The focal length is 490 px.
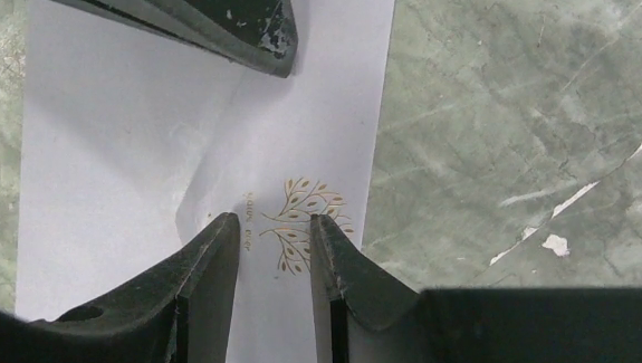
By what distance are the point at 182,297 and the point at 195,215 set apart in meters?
0.073

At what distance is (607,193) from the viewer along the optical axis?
157 mm

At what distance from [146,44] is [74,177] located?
0.159ft

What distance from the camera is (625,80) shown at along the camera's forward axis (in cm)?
15.2

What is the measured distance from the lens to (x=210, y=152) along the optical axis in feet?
0.493

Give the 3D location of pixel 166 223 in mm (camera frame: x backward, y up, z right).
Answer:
(-153, -14, -50)

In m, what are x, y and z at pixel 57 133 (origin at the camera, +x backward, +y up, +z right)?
(-0.148, 0.015, -0.083)

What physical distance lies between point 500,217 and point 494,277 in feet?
0.065

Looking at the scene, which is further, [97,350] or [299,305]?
[299,305]

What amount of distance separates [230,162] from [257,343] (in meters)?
0.061

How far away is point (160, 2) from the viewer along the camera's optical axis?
88 millimetres

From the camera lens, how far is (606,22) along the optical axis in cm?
14.9

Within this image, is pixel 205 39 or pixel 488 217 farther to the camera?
pixel 488 217

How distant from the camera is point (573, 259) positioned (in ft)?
0.526

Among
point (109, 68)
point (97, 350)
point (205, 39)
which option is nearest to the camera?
point (97, 350)

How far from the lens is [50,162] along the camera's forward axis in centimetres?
14.9

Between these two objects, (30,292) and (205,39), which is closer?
(205,39)

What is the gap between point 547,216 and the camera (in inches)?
6.21

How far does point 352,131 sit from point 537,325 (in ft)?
0.394

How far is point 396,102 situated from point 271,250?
0.201 ft

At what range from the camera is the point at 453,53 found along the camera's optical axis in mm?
148

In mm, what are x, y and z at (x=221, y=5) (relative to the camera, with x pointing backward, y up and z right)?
(-107, 40, -23)

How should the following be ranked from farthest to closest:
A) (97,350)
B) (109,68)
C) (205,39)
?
(109,68)
(205,39)
(97,350)
